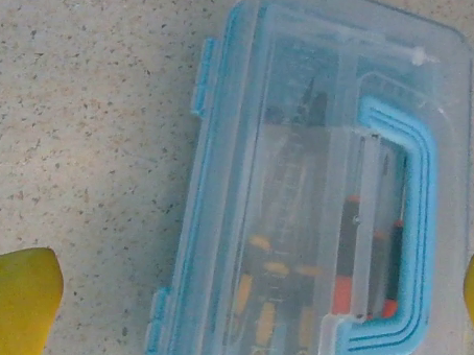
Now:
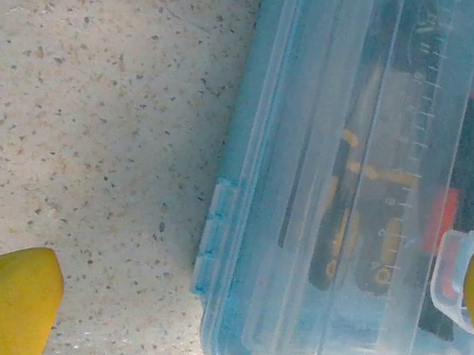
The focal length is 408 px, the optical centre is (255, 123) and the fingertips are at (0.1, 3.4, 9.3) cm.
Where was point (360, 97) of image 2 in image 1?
[268, 209]
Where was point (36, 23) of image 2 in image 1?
[17, 173]
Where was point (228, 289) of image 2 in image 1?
out of view
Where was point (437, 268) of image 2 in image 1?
[321, 347]
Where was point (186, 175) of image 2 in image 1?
[143, 283]
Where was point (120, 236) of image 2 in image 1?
[89, 343]
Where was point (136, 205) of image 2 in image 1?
[101, 314]
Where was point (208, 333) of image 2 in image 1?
out of view
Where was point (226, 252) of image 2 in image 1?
[163, 348]
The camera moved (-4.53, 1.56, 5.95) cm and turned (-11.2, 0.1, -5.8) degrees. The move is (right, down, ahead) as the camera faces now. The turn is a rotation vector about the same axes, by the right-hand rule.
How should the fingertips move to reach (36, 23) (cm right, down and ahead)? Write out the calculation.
In image 1: (17, 173)
Lens distortion: small
With the camera's turn undone = (17, 173) rotated by (11.2, -0.1, 5.8) degrees = (16, 69)
Shift in y = 69 - 23 = 46 px
Pixels from centre = 69 - 123 = -54 px
Depth = (focal length × move down - pixels from centre × move ahead) / shift = (408 × 1.56 - (-54) × 5.95) / 46 = (636.48 - (-321.3)) / 46 = 957.78 / 46 = 20.8 cm
Right of the camera ≈ -11.3 cm
Down from the camera ≈ -5.2 cm
Offset = (right, down, depth) - fingertips = (-11.3, -5.2, 20.8) - (0.1, 3.4, 9.3) = (-11.4, -8.6, 11.5) cm
Is that point where the fingertips would close? no
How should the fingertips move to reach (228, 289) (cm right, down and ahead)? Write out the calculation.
In image 1: out of view, so can't triangulate
Depth by eye ≈ 16.5 cm
Right of the camera = (x - centre x) × depth / focal length = (228 - 255) × 16.5 / 408 = -1.1 cm
Down from the camera = (y - centre y) × depth / focal length = (289 - 123) × 16.5 / 408 = 6.7 cm
Offset = (right, down, depth) - fingertips = (-1.1, 6.7, 16.5) - (0.1, 3.4, 9.3) = (-1.2, 3.3, 7.2) cm
Is that point where the fingertips would close? no
